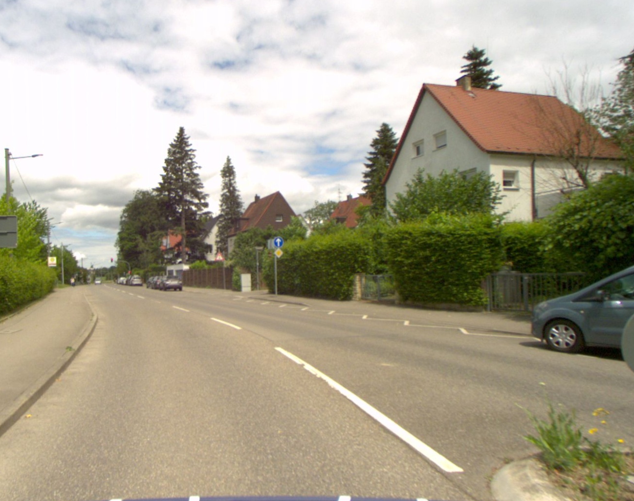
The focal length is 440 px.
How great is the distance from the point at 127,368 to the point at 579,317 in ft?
26.0

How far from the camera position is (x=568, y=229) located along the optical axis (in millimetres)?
13455

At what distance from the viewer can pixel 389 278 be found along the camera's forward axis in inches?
894

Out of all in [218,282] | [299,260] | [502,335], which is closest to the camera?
[502,335]

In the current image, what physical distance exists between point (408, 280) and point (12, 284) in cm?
1487

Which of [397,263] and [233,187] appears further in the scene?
[233,187]

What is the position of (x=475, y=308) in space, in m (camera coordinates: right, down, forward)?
(4.69, 1.90, 16.04)

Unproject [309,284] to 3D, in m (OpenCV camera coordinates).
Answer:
(-0.69, 1.83, 24.66)

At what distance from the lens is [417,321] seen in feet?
51.2

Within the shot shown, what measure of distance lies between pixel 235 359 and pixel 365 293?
1378 cm

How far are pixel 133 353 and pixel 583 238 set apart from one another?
1089 centimetres

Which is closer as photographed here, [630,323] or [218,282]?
[630,323]

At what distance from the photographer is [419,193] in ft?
84.4

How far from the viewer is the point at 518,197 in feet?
83.6

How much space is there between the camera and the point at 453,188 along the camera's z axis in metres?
23.0

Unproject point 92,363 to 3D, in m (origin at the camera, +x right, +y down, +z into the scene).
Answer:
(-4.29, 2.17, 7.67)

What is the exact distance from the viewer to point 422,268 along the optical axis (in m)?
17.7

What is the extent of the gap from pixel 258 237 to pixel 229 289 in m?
4.96

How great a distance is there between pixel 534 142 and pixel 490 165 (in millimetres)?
3655

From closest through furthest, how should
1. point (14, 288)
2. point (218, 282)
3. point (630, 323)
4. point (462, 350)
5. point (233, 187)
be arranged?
point (630, 323) < point (462, 350) < point (14, 288) < point (218, 282) < point (233, 187)

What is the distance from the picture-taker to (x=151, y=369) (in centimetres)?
716

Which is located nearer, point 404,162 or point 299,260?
point 299,260

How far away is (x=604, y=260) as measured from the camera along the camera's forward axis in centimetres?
1207
